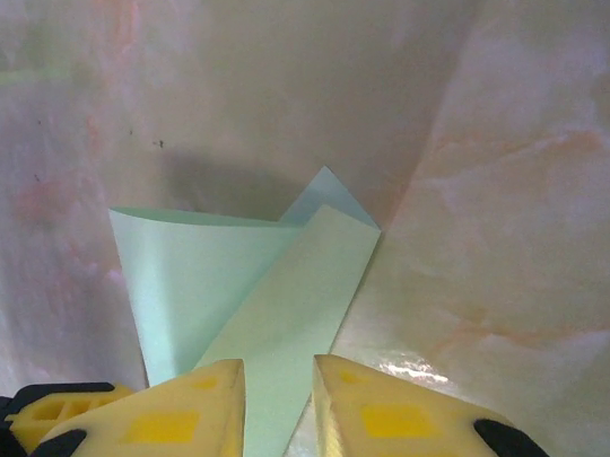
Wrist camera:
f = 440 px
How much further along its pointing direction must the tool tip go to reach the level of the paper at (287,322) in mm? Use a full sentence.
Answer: Along where the gripper points, the separation between its tips and the paper at (287,322) is 17mm.
